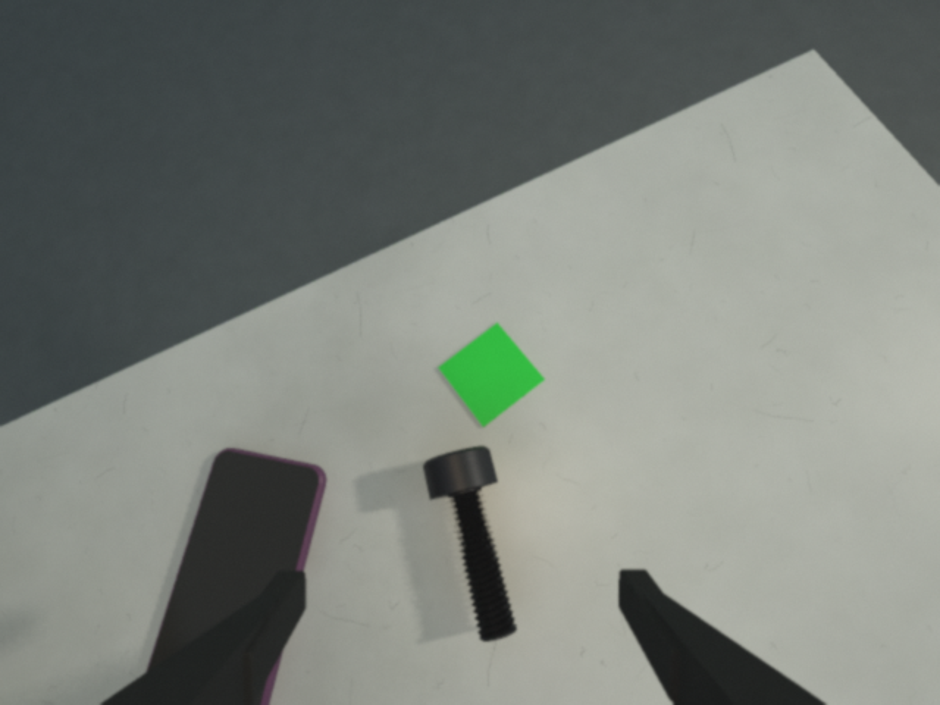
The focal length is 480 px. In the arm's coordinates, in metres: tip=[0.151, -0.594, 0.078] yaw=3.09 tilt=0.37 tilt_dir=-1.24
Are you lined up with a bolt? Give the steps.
Bolt: pixel (478, 544)
Going straight down, the gripper lands at: (494, 546)
Error right in the picture ≈ -0.006 m
Error up in the picture ≈ 0.004 m
Picture right, in the arm's axes = (cos(yaw), sin(yaw)) = (cos(3.09), sin(3.09)) = (-0.999, 0.052)
Picture up, in the arm's axes = (-sin(yaw), cos(yaw)) = (-0.052, -0.999)
Move = error right × picture right + error up × picture up = -0.006 × (-0.999, 0.052) + 0.004 × (-0.052, -0.999) = (0.006, -0.004) m
New position = tip + move = (0.151, -0.594) + (0.006, -0.004) = (0.157, -0.598) m
Length of the move = √(0.006² + (-0.004)²) = 0.007 m
Lined up (within 0.02 m)? 0.007 < 0.02, so yes
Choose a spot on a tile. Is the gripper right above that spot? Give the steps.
Tile: pixel (491, 375)
Going straight down, the gripper lands at: (494, 546)
Error right in the picture ≈ 0.000 m
Error up in the picture ≈ 0.097 m
Picture right, in the arm's axes = (cos(yaw), sin(yaw)) = (cos(3.09), sin(3.09)) = (-0.999, 0.052)
Picture up, in the arm's axes = (-sin(yaw), cos(yaw)) = (-0.052, -0.999)
Move = error right × picture right + error up × picture up = 0.000 × (-0.999, 0.052) + 0.097 × (-0.052, -0.999) = (-0.005, -0.097) m
New position = tip + move = (0.151, -0.594) + (-0.005, -0.097) = (0.146, -0.691) m
Length of the move = √((-0.005)² + (-0.097)²) = 0.097 m
Lined up (within 0.02 m)? 0.097 ≥ 0.02, so no
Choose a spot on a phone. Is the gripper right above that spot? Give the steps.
Phone: pixel (240, 544)
Going straight down, the gripper lands at: (494, 546)
Error right in the picture ≈ -0.147 m
Error up in the picture ≈ 0.001 m
Picture right, in the arm's axes = (cos(yaw), sin(yaw)) = (cos(3.09), sin(3.09)) = (-0.999, 0.052)
Picture up, in the arm's axes = (-sin(yaw), cos(yaw)) = (-0.052, -0.999)
Move = error right × picture right + error up × picture up = -0.147 × (-0.999, 0.052) + 0.001 × (-0.052, -0.999) = (0.147, -0.009) m
New position = tip + move = (0.151, -0.594) + (0.147, -0.009) = (0.298, -0.603) m
Length of the move = √(0.147² + (-0.009)²) = 0.147 m
Lined up (within 0.02 m)? 0.147 ≥ 0.02, so no
